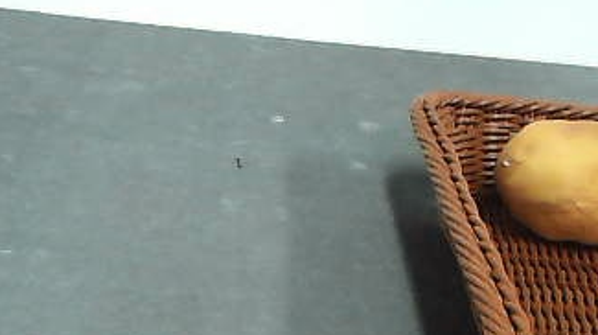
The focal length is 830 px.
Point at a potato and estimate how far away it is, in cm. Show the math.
Pixel: (584, 181)
Opposite edges: (585, 120), (585, 243)
Size in pixels = 243 - 120 = 123 px
Physical size ≈ 6.2 cm
Depth = focal length × physical size / size in pixels = 830 × 6.2 / 123 = 41.8 cm
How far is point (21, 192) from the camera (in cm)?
44.1
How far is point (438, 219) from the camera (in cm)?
47.1
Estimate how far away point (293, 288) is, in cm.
39.5
